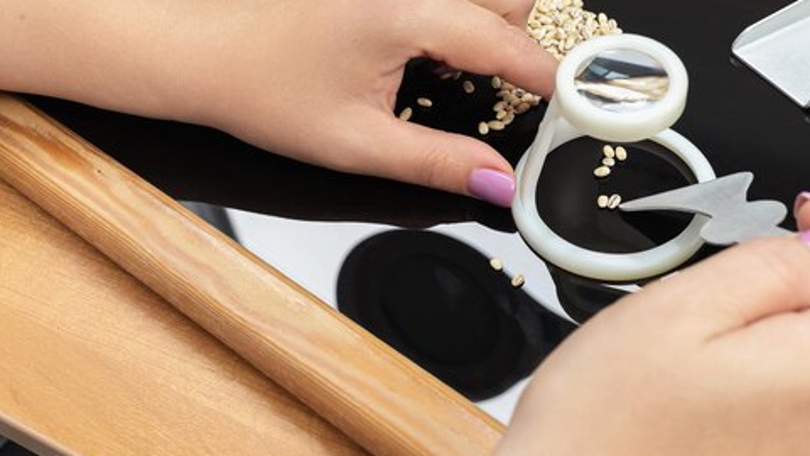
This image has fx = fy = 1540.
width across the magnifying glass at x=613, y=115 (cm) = 5
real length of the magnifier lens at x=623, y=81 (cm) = 3
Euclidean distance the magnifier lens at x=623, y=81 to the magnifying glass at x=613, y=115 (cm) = 2
